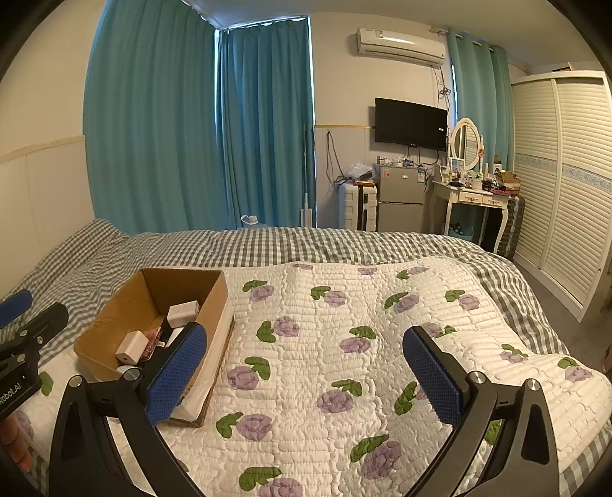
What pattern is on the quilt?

It has purple flowers with green leaves on a white background.

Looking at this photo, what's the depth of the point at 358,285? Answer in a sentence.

It's 0.48m away.

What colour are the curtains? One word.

Teal

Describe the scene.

A bed with a floral quilt over checked bedding fills the foreground, with an open cardboard box on it and dark gripper parts at the photo's edges. Behind it are long curtains, a wall-mounted TV below an air conditioner, a small fridge and a dressing table with an oval mirror. A white louvred wardrobe stands on the right.

